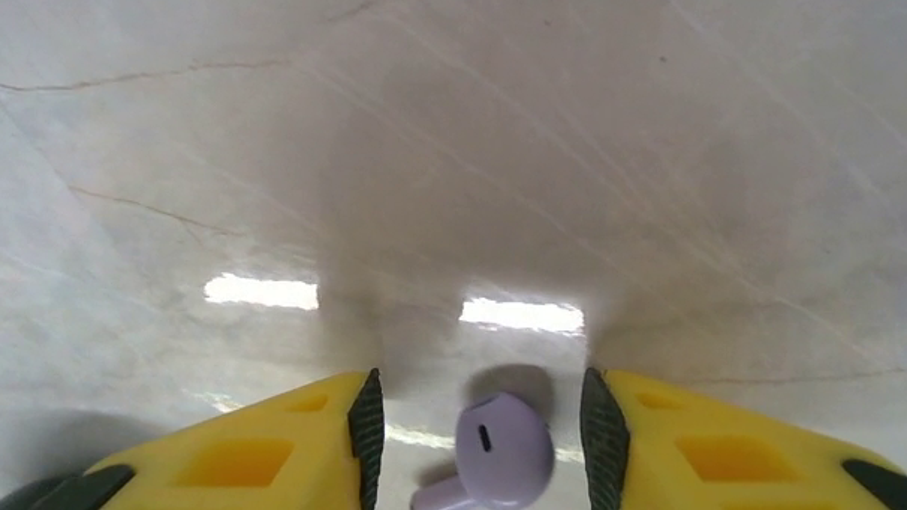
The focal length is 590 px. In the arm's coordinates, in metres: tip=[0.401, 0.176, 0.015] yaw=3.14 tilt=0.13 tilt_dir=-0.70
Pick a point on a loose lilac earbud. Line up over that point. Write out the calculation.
Loose lilac earbud: at (502, 455)
Where the gripper would land: (481, 401)
Error right in the image ≈ 0.004 m
Error up in the image ≈ -0.004 m
Image right, in the arm's axes = (cos(yaw), sin(yaw)) = (cos(3.14), sin(3.14)) = (-1.000, 0.002)
Image up, in the arm's axes = (-sin(yaw), cos(yaw)) = (-0.002, -1.000)
Move = error right · image right + error up · image up = 0.004 · (-1.000, 0.002) + (-0.004) · (-0.002, -1.000) = (-0.004, 0.004) m
New position = tip + move = (0.401, 0.176) + (-0.004, 0.004) = (0.397, 0.180) m
Distance to move = √((-0.004)² + 0.004²) = 0.006 m
Already lined up (within 0.02 m)? 0.006 < 0.02, so yes
